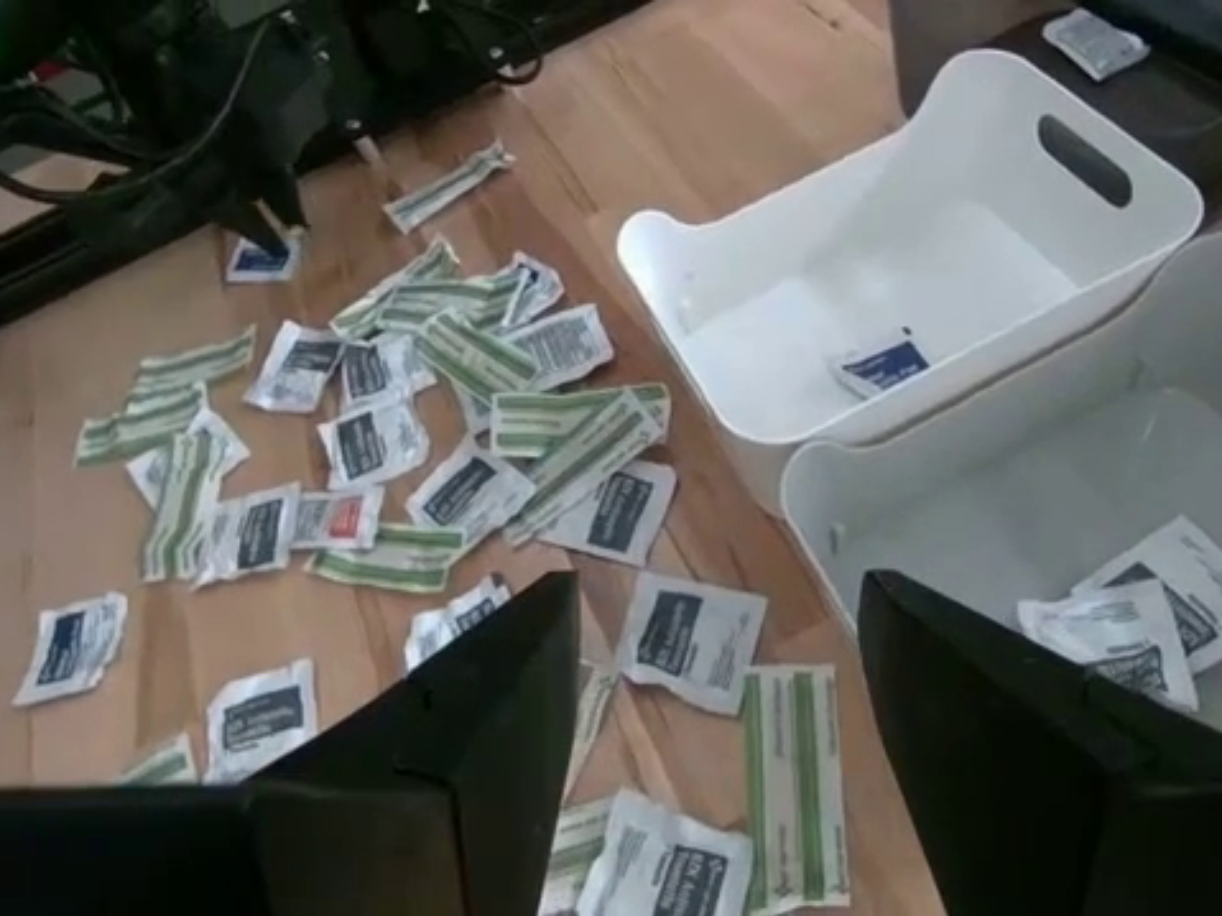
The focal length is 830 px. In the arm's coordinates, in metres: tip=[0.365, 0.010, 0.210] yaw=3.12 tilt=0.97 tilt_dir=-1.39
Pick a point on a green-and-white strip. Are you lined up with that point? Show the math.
Green-and-white strip: pixel (787, 713)
Where the gripper would land if lowered straight down: (857, 847)
Offset right in the image ≈ -0.020 m
Offset up in the image ≈ 0.048 m
Image right, in the arm's axes = (cos(yaw), sin(yaw)) = (cos(3.12), sin(3.12)) = (-1.000, 0.022)
Image up, in the arm's axes = (-sin(yaw), cos(yaw)) = (-0.022, -1.000)
Move = offset right × image right + offset up × image up = -0.020 × (-1.000, 0.022) + 0.048 × (-0.022, -1.000) = (0.019, -0.048) m
New position = tip + move = (0.365, 0.010) + (0.019, -0.048) = (0.384, -0.038) m
Distance to move = √(0.019² + (-0.048)²) = 0.052 m
Lined up (within 0.02 m)? 0.052 ≥ 0.02, so no
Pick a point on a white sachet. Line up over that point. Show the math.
White sachet: pixel (684, 651)
Where the gripper would land if lowered straight down: (857, 847)
Offset right in the image ≈ -0.059 m
Offset up in the image ≈ 0.074 m
Image right, in the arm's axes = (cos(yaw), sin(yaw)) = (cos(3.12), sin(3.12)) = (-1.000, 0.022)
Image up, in the arm's axes = (-sin(yaw), cos(yaw)) = (-0.022, -1.000)
Move = offset right × image right + offset up × image up = -0.059 × (-1.000, 0.022) + 0.074 × (-0.022, -1.000) = (0.057, -0.075) m
New position = tip + move = (0.365, 0.010) + (0.057, -0.075) = (0.422, -0.065) m
Distance to move = √(0.057² + (-0.075)²) = 0.094 m
Lined up to begin with (within 0.02 m)? 0.094 ≥ 0.02, so no
